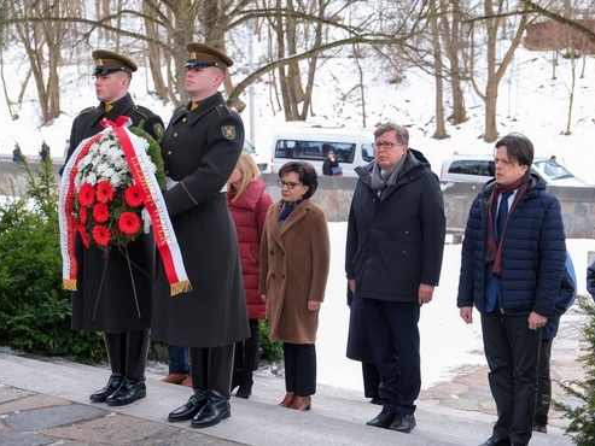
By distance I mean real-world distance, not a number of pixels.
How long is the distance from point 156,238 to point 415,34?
8.68 metres

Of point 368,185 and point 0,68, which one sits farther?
point 0,68

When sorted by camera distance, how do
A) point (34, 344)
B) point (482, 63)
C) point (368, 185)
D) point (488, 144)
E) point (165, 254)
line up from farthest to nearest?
point (482, 63) > point (488, 144) > point (34, 344) > point (368, 185) > point (165, 254)

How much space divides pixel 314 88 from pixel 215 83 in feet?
151

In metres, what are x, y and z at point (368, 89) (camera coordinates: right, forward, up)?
(3.58, 49.75, 6.71)

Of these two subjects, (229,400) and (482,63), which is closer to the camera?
(229,400)

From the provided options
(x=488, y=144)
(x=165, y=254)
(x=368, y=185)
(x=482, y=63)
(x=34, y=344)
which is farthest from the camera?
(x=482, y=63)

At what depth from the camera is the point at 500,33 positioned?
4804 centimetres

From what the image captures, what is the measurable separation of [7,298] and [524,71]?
43.9 meters

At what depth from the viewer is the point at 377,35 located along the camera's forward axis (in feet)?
44.5

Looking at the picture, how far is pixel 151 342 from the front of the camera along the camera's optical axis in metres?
8.54

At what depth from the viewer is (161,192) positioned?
5.13 m

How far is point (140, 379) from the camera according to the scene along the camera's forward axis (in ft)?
18.3

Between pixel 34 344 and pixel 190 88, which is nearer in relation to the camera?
pixel 190 88

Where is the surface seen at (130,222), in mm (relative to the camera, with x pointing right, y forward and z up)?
(-863, 5119, 3)

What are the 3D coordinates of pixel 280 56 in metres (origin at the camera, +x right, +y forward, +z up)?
(-0.46, 26.98, 4.56)

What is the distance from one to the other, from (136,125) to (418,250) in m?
1.80

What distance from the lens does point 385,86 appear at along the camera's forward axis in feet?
162

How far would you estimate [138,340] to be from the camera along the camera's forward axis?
18.3ft

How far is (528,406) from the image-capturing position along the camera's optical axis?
17.3ft

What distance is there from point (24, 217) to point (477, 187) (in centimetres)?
1445

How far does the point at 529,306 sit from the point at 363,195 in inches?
54.3

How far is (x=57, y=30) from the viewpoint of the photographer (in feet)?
130
